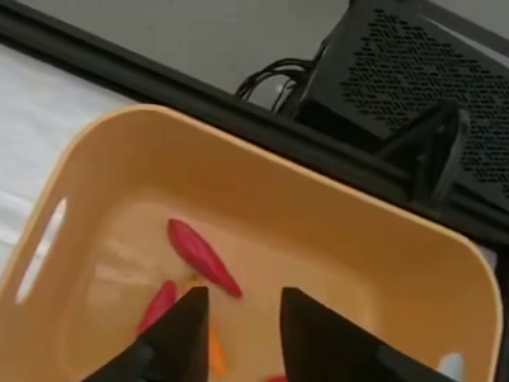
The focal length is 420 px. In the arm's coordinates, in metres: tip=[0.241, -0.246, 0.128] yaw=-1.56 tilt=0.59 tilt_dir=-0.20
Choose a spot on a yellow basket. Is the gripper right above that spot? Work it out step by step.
Yellow basket: pixel (93, 165)
Spot straight below the gripper: (196, 312)
Gap right in the picture ≈ -0.053 m
Gap up in the picture ≈ 0.062 m
Picture right, in the arm's axes = (cos(yaw), sin(yaw)) = (cos(-1.56), sin(-1.56)) = (0.011, -1.000)
Picture up, in the arm's axes = (-sin(yaw), cos(yaw)) = (1.000, 0.011)
Move = gap right * picture right + gap up * picture up = -0.053 * (0.011, -1.000) + 0.062 * (1.000, 0.011) = (0.061, 0.054) m
Goal = tip + move = (0.241, -0.246) + (0.061, 0.054) = (0.302, -0.192) m
Distance to move = sqrt(0.061^2 + 0.054^2) = 0.081 m
Lined up (within 0.02 m)? 0.081 >= 0.02, so no
